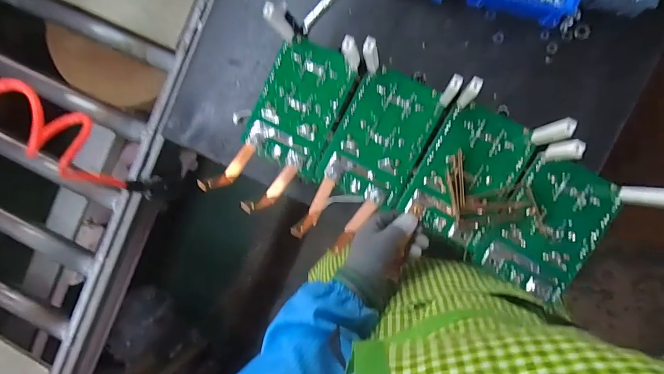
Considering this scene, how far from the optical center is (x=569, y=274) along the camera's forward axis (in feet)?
1.50

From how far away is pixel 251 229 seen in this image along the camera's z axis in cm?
141.5

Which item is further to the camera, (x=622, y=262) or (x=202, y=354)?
(x=202, y=354)

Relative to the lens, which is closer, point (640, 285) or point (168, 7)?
point (168, 7)

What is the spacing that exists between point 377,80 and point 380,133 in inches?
2.72

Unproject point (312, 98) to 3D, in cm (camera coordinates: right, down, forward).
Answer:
(-2.7, -12.0, 50.8)

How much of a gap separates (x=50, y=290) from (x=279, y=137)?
34.95 inches

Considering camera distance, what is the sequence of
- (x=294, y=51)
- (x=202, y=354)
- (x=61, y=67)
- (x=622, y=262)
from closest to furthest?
(x=294, y=51)
(x=61, y=67)
(x=622, y=262)
(x=202, y=354)

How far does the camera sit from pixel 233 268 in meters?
1.43

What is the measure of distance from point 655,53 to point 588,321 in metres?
1.05

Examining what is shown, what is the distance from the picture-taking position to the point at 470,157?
476mm

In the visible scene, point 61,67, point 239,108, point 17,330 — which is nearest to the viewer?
point 239,108

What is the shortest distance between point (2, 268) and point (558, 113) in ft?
4.31

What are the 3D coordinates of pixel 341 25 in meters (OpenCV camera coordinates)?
(0.016, -0.273, 0.631)

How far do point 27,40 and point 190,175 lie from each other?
0.62 metres

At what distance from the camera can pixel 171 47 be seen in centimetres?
69.6

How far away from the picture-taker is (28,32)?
103.1 cm

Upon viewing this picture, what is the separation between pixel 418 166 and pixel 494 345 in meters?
0.28

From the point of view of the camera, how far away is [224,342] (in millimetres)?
1369

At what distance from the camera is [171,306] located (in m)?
1.38

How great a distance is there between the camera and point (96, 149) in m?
0.90

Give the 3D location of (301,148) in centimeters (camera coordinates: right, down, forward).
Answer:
(-4.1, -5.2, 51.2)

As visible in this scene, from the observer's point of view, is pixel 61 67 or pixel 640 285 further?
pixel 640 285
